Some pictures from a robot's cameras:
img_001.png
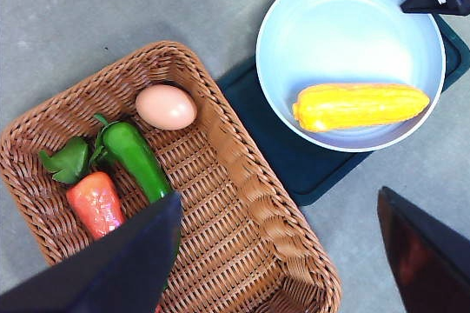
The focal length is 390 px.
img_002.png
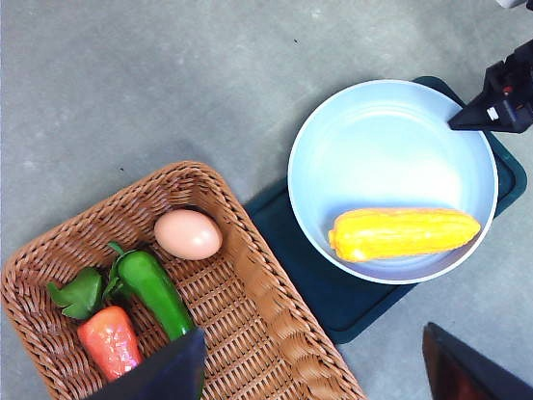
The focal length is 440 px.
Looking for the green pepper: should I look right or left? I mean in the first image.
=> Left
